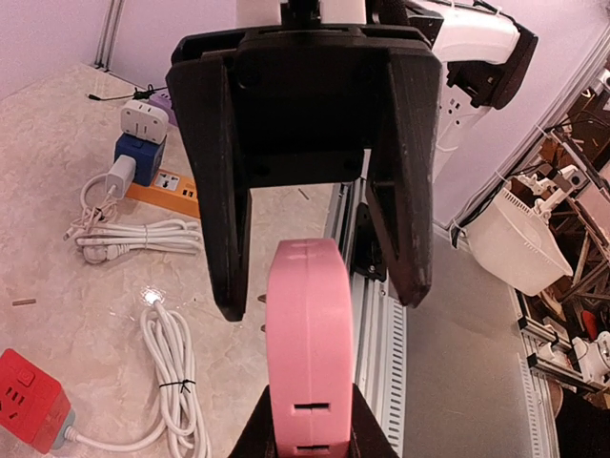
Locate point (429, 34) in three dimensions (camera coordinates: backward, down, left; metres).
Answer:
(-0.208, -0.143, -0.091)

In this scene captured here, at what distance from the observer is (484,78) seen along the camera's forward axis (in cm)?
36.0

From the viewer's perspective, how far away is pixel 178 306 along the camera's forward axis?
382mm

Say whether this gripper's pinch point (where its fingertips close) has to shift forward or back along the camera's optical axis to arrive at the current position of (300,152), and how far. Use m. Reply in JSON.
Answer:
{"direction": "forward", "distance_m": 0.034}

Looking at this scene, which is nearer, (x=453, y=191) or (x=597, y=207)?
(x=453, y=191)

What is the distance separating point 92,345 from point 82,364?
0.026 meters

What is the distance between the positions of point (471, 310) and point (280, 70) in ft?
2.271

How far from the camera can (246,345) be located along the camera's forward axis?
15.36 inches

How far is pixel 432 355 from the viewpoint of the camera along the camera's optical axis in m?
0.512

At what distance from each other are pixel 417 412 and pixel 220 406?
282mm

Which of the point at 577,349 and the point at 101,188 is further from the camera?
the point at 577,349

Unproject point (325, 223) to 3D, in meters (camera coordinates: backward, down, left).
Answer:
(-0.626, -0.011, -0.036)

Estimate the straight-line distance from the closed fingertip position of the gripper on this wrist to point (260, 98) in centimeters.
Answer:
9.9

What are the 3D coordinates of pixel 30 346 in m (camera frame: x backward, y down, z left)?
(-0.256, 0.123, 0.289)

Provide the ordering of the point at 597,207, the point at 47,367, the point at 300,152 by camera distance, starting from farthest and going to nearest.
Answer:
the point at 597,207
the point at 47,367
the point at 300,152

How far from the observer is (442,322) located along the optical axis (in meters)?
0.582

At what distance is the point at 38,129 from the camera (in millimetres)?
443

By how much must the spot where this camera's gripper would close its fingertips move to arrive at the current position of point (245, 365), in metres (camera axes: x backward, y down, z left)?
(-0.276, 0.109, 0.072)

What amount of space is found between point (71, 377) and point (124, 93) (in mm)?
591

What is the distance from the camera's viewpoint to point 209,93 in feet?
0.304

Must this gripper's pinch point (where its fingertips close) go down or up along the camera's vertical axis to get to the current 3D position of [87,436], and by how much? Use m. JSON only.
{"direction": "down", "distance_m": 0.147}

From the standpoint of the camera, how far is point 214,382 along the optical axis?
0.340m

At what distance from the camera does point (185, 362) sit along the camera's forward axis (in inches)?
12.56

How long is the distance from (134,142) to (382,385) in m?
0.474

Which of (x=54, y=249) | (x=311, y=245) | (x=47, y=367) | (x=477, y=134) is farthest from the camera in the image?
(x=477, y=134)

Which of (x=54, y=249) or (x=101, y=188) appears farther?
(x=101, y=188)

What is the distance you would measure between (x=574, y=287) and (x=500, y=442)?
10.483 feet
